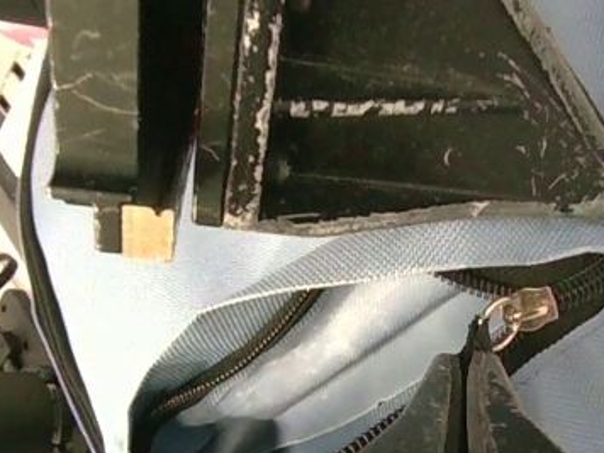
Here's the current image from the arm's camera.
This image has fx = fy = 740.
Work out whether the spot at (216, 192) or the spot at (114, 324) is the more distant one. the spot at (114, 324)
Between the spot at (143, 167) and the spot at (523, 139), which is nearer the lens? the spot at (143, 167)
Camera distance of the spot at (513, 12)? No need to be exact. 12 cm
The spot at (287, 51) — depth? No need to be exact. 12 cm
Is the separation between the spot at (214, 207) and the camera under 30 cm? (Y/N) Y
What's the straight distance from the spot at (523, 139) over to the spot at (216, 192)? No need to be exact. 6 cm
